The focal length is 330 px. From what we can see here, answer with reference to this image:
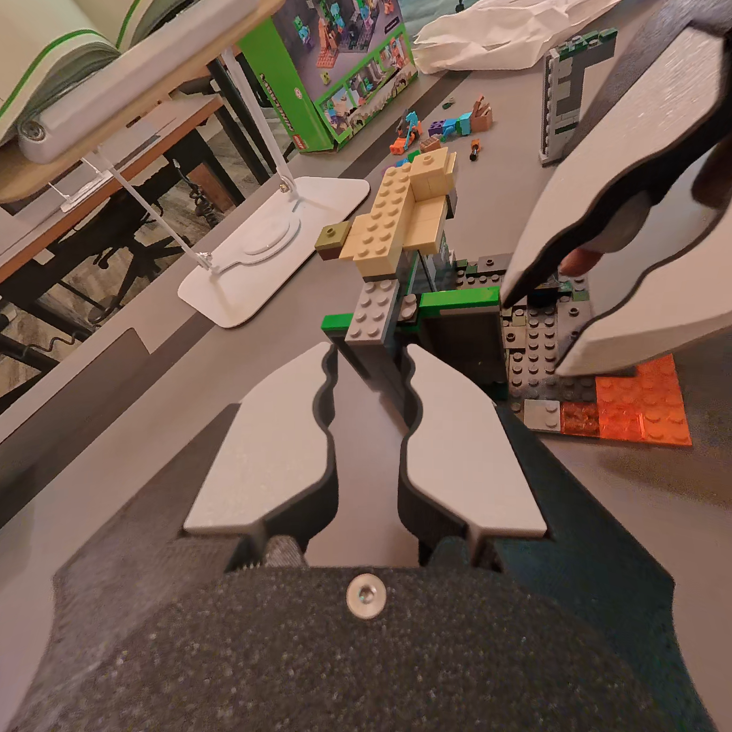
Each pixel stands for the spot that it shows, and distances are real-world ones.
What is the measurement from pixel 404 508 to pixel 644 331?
0.092m

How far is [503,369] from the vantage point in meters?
0.159

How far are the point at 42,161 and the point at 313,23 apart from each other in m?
0.334

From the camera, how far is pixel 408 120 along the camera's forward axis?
0.361 metres

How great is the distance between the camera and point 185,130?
1279 millimetres

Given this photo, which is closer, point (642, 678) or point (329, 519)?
point (642, 678)

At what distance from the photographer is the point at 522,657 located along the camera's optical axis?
0.139 feet

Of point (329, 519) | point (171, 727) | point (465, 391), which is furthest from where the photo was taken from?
point (465, 391)

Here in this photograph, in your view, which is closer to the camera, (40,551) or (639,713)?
(639,713)

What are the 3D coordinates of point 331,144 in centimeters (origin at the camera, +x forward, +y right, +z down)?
(44.4, -4.4, -29.8)

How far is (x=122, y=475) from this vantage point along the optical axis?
26.7 cm

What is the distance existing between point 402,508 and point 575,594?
0.115ft

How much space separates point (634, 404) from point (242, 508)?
6.84 inches

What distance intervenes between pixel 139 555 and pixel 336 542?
0.439ft

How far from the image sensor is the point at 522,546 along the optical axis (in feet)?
0.193

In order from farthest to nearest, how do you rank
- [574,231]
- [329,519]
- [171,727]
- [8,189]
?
1. [8,189]
2. [574,231]
3. [329,519]
4. [171,727]

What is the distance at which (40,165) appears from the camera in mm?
236

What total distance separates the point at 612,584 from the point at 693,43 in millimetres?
148

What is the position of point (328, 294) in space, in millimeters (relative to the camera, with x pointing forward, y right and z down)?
(293, -33, -64)

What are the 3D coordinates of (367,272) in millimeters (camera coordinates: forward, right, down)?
(142, 1, -41)

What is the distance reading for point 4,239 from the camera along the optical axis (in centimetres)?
133.3

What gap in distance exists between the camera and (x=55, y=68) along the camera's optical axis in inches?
8.06

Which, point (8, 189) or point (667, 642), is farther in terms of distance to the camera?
point (8, 189)
